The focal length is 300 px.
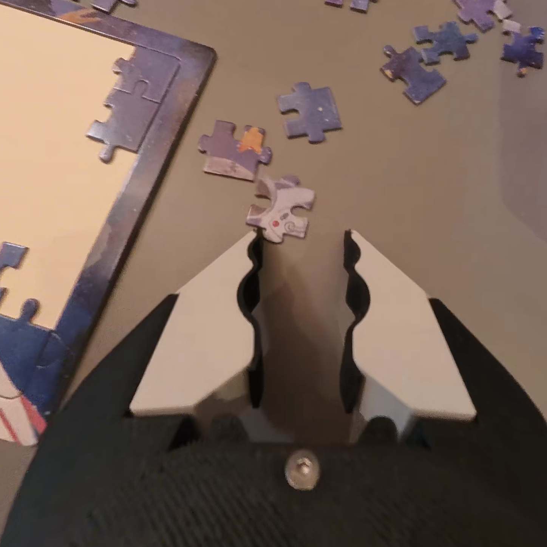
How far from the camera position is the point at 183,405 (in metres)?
0.067

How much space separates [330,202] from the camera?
6.27 inches

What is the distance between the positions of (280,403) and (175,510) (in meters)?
0.100

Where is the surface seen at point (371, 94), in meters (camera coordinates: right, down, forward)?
(0.059, -0.106, 0.169)

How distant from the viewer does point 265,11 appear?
7.14 inches

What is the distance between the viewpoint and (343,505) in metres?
0.047

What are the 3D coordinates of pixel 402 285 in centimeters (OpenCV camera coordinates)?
(4.2, 0.3, 9.3)

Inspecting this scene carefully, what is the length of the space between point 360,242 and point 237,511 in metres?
0.092

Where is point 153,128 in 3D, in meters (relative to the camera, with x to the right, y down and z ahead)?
(-0.063, -0.079, 0.168)

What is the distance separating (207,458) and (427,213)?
0.505 ft

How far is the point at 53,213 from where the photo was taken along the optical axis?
0.530 feet

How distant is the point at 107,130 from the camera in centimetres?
16.8

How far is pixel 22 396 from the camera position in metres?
0.148

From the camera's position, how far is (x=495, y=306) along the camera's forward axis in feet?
0.482

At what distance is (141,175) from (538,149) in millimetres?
225

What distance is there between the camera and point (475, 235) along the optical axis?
0.153 metres
